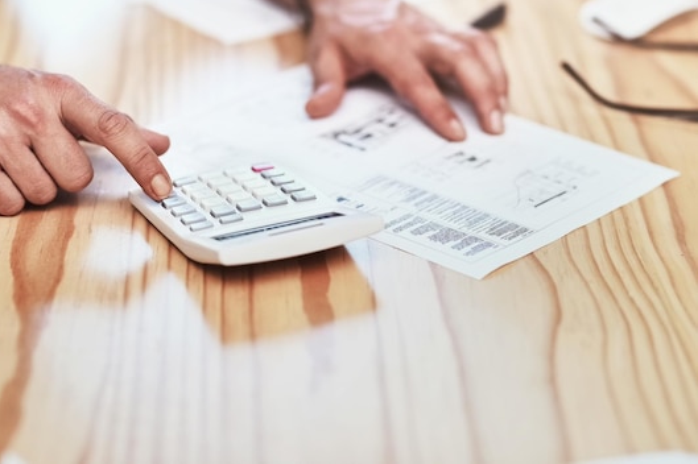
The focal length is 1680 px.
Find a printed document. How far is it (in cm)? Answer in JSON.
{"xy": [421, 170], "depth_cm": 105.1}
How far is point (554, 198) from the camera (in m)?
1.012
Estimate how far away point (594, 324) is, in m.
0.885
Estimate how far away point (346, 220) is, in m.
0.933
